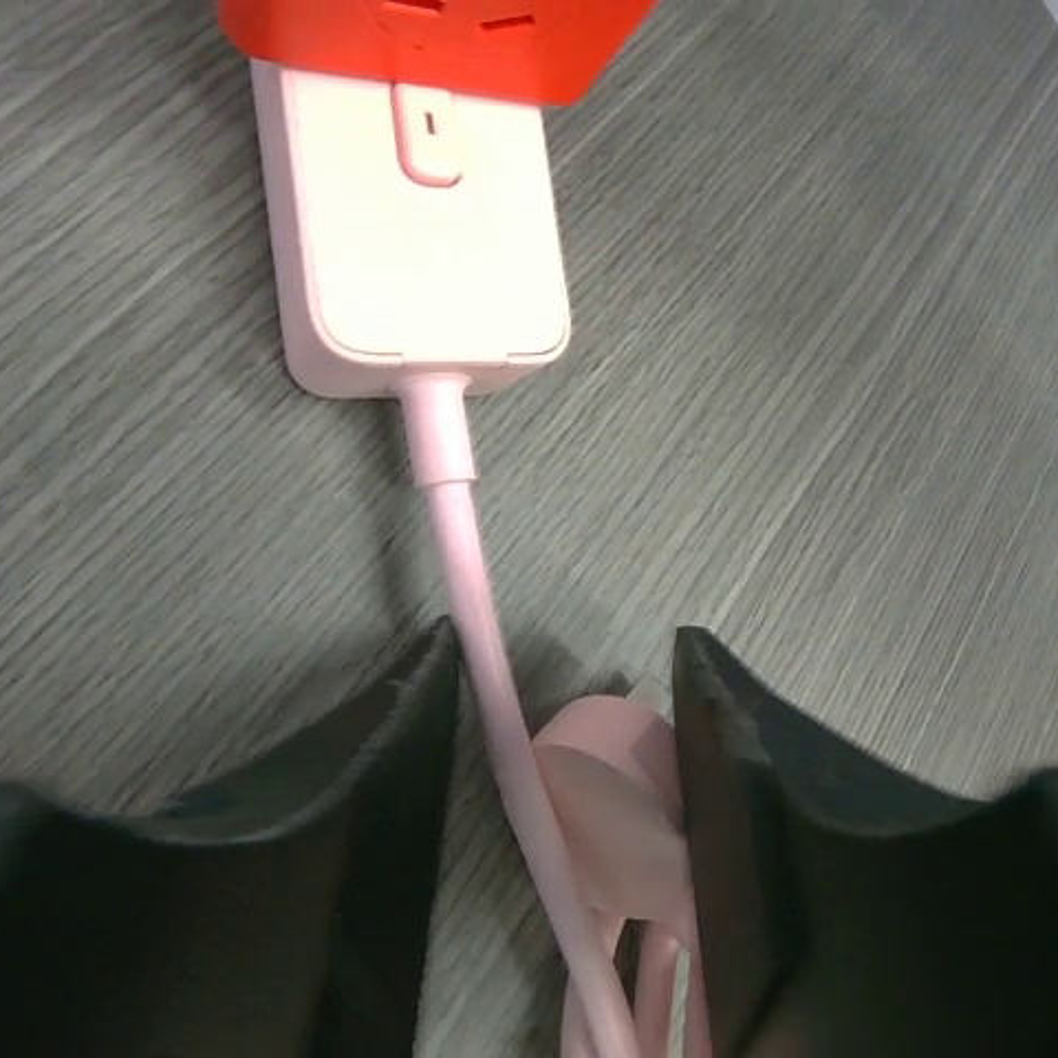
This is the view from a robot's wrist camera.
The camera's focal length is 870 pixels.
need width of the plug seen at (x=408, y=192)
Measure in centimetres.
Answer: approx. 4.6 centimetres
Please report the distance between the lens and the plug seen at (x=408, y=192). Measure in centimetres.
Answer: approx. 13.4 centimetres
